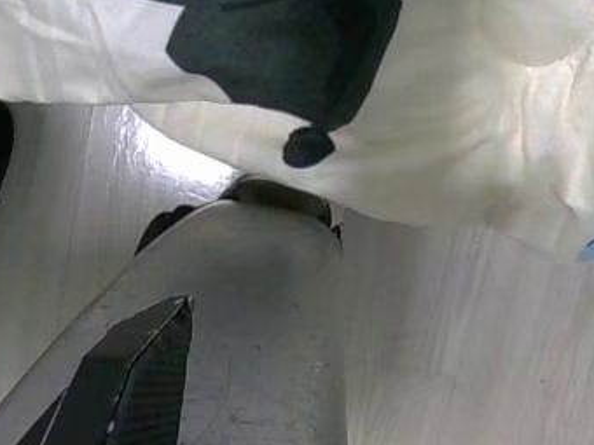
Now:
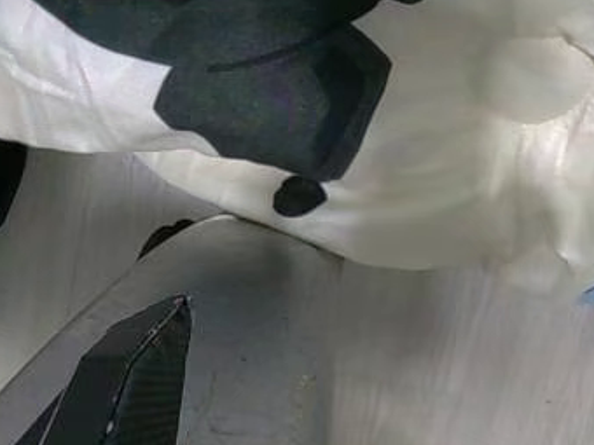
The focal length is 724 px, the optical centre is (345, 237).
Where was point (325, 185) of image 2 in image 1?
[334, 135]
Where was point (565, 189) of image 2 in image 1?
[570, 132]
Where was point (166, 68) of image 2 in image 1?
[179, 9]
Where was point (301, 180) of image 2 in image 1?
[310, 131]
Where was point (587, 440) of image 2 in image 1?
[581, 418]
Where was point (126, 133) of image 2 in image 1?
[137, 79]
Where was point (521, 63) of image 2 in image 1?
[528, 0]
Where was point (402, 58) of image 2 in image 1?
out of view
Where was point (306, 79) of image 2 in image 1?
[318, 17]
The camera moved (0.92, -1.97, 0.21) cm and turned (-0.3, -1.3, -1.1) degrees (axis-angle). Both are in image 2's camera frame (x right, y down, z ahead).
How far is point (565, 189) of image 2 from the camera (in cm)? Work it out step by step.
Same point in image 1: (570, 132)
Lens distortion: small
With the camera's turn undone = (570, 132) rotated by (0.3, 1.3, 1.1) degrees = (590, 132)
Parallax in y = 132 - 189 = -57 px
Pixels from centre = 132 - 237 = -105 px
Depth = (focal length * move down - pixels from centre * move ahead) / parallax = (724 * (-1.97) - (-105) * 0.21) / (-57) = (-1426.28 - (-22.05)) / (-57) = -1404.23 / (-57) = 24.6 cm
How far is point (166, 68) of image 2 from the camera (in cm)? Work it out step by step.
Same point in image 1: (179, 9)
Lens distortion: small
With the camera's turn undone = (179, 9) rotated by (0.3, 1.3, 1.1) degrees = (200, 3)
Parallax in y = 3 - 68 = -65 px
Pixels from centre = 3 - 237 = -234 px
Depth = (focal length * move down - pixels from centre * move ahead) / parallax = (724 * (-1.97) - (-234) * 0.21) / (-65) = (-1426.28 - (-49.14)) / (-65) = -1377.14 / (-65) = 21.2 cm
